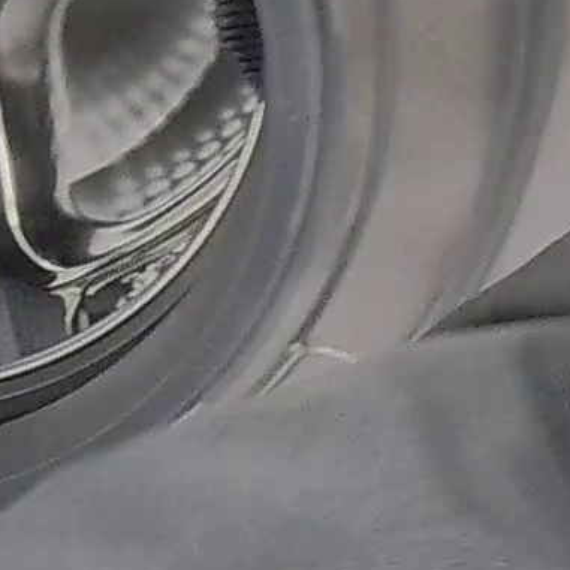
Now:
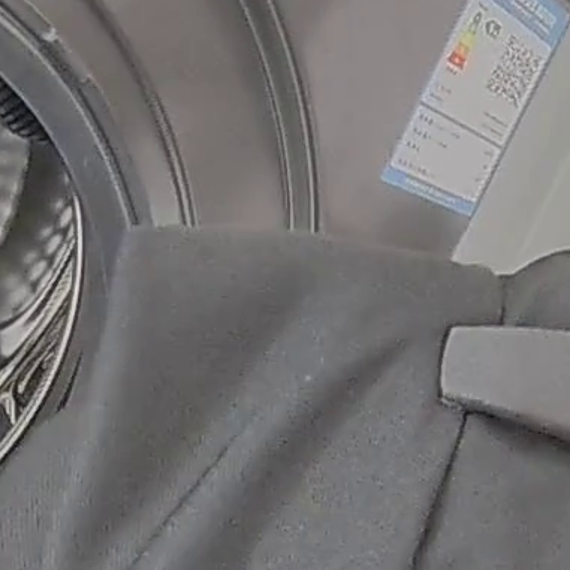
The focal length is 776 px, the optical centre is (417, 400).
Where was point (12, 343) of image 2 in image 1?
[103, 245]
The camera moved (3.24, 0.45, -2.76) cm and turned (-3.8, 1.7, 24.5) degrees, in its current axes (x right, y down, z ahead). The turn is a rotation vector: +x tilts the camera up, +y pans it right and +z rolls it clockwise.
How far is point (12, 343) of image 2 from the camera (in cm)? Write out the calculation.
In image 1: (103, 245)
Lens distortion: too large to triangulate
Depth ≈ 57.3 cm
